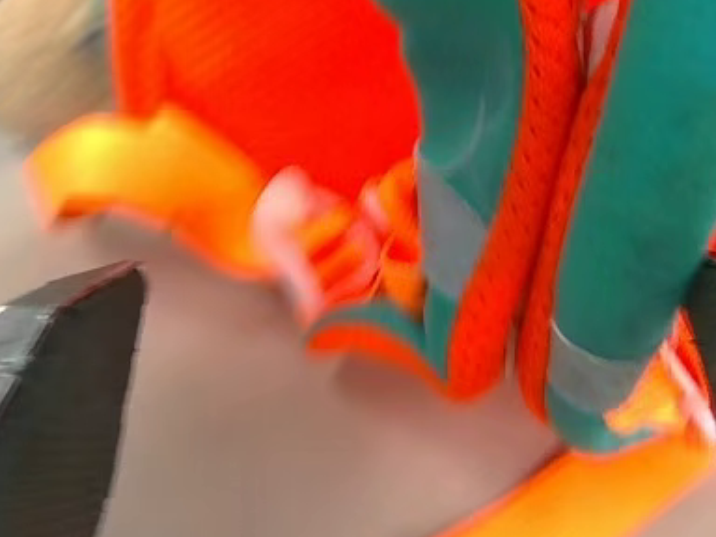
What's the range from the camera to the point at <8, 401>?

roughly 6.4 cm

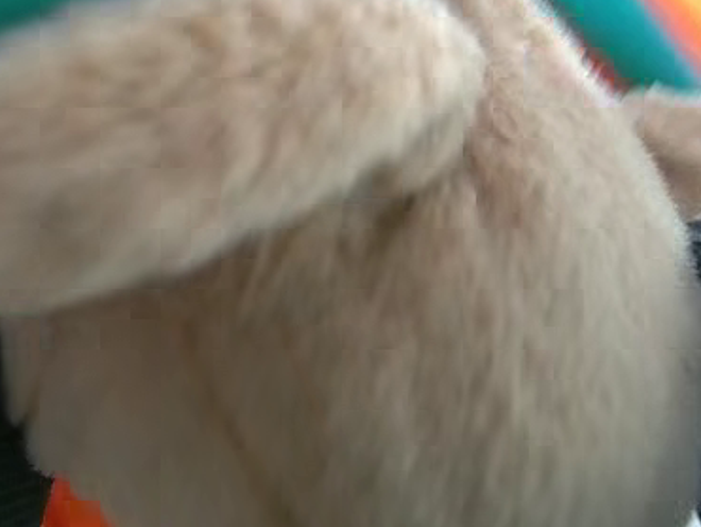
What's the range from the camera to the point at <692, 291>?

roughly 7.8 cm

